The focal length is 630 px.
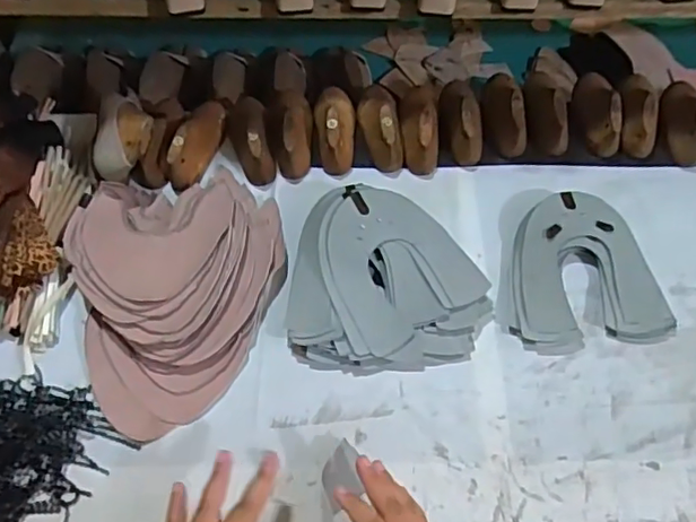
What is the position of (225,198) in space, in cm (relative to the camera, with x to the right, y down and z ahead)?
(-14.1, -7.2, 72.3)

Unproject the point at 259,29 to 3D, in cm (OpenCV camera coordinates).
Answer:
(-15.8, -41.2, 112.0)

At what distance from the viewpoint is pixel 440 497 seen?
58.5 centimetres

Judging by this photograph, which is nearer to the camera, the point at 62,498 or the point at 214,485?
the point at 214,485

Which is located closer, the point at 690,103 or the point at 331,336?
the point at 331,336

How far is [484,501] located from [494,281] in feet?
0.773

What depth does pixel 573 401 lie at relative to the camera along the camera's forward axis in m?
0.630

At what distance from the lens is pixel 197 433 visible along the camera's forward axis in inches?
24.40

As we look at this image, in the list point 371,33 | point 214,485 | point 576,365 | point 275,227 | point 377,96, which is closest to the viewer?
point 214,485

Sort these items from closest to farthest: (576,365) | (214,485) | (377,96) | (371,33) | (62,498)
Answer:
(214,485) → (62,498) → (576,365) → (377,96) → (371,33)

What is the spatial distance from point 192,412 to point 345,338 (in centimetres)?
17.0

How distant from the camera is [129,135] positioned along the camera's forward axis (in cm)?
71.8

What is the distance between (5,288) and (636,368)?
2.175ft

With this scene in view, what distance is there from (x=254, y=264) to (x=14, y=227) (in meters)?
0.260

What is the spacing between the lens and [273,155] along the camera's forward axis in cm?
78.5

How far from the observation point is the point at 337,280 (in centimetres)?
65.6

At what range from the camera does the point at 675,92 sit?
0.830 metres

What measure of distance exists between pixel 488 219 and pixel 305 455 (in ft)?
1.127

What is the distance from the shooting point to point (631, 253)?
2.254 feet

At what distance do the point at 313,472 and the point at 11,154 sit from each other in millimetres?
512

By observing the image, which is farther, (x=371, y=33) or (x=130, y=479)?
(x=371, y=33)

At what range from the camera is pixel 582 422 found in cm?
61.9

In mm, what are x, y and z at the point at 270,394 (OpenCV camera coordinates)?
(-78, 136, 636)
